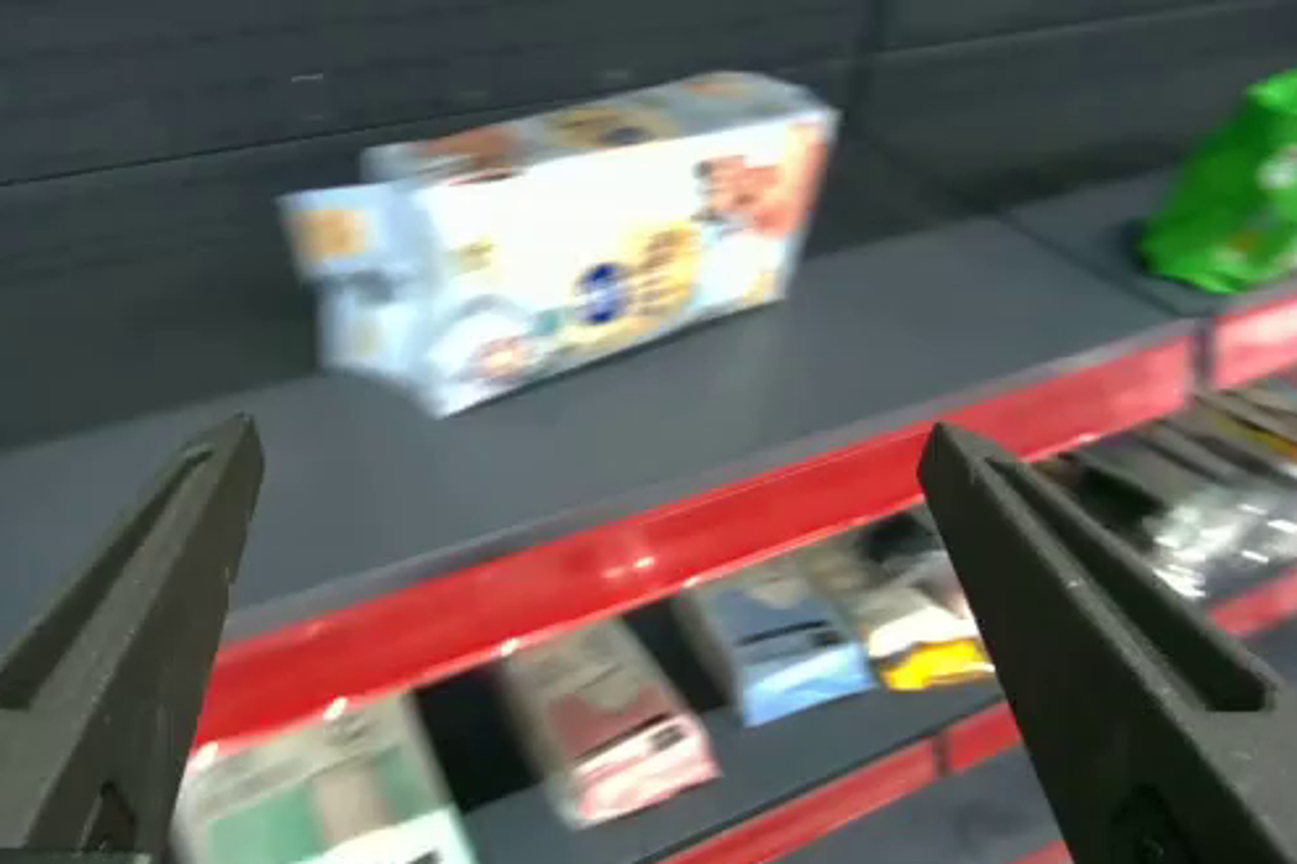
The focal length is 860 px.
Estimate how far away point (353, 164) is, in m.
0.525
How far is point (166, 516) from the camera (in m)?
0.107
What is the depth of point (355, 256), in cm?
38.7
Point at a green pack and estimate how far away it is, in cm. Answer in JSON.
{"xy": [1264, 214], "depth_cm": 43.7}
